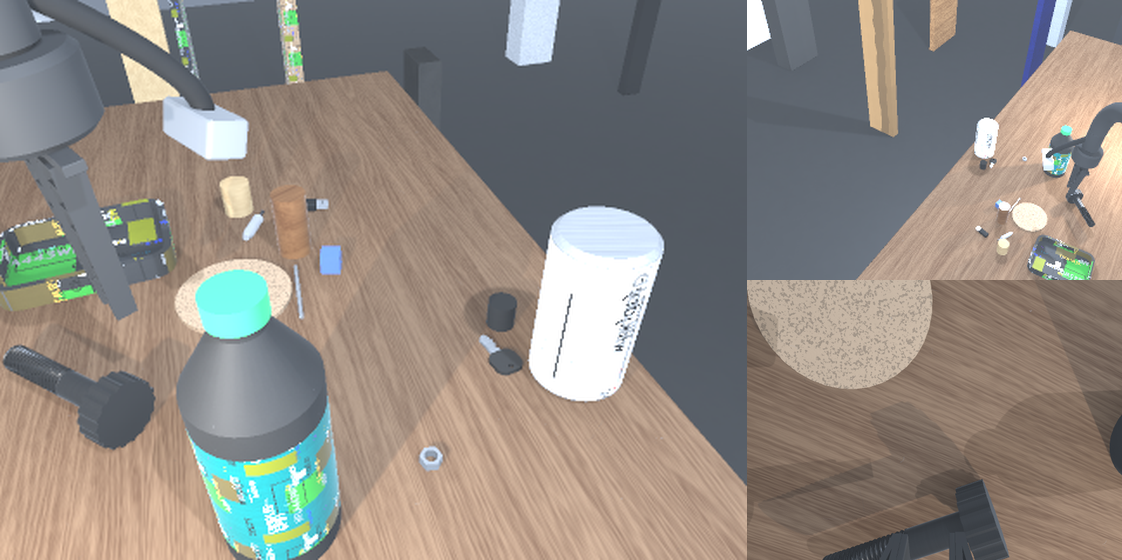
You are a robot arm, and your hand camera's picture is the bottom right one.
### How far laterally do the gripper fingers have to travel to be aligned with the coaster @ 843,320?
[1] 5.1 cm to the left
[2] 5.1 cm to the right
1

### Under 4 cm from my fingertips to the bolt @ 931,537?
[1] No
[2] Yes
1

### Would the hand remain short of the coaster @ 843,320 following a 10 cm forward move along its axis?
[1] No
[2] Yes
1

